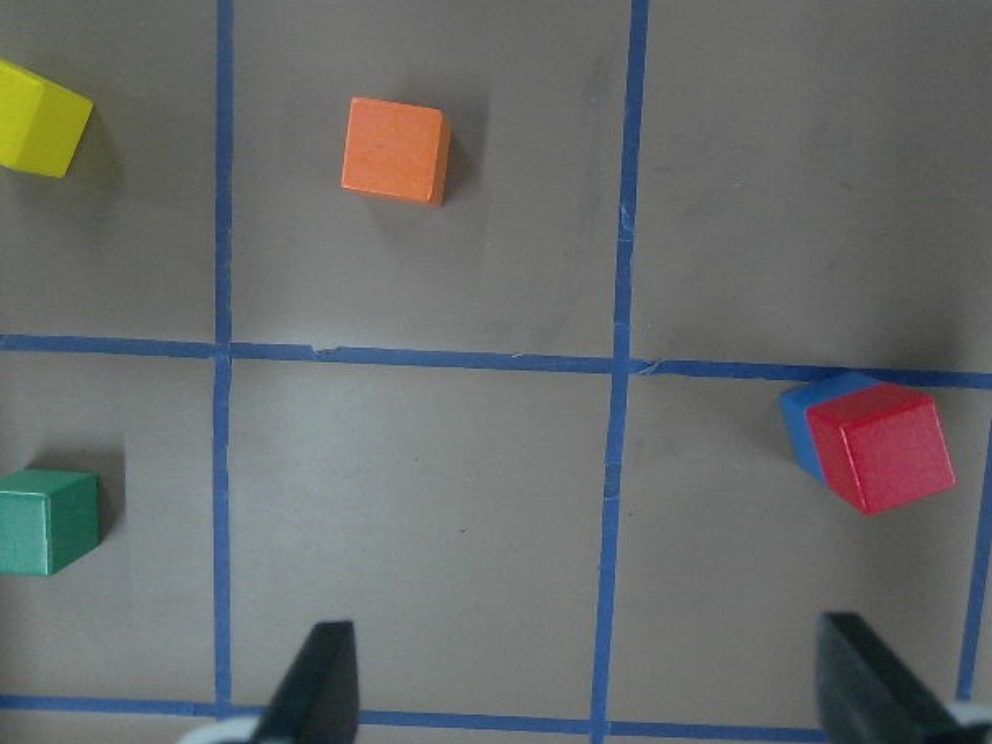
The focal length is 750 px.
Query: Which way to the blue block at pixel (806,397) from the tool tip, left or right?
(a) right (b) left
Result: a
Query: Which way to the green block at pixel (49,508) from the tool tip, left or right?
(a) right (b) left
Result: b
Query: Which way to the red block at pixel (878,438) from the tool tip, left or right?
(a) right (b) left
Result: a
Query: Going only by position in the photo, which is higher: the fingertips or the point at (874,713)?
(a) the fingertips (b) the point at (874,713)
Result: a
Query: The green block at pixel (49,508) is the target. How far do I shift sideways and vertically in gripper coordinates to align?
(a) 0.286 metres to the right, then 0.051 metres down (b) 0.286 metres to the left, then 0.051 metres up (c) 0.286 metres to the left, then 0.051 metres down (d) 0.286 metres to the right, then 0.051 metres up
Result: c
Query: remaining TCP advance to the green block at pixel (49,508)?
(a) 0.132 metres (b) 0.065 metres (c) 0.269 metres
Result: c
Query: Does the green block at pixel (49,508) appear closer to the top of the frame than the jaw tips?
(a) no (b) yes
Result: b
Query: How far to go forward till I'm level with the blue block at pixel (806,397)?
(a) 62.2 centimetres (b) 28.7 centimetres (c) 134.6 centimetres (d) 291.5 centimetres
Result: b
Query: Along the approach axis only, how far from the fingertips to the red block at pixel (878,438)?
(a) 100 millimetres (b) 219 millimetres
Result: b
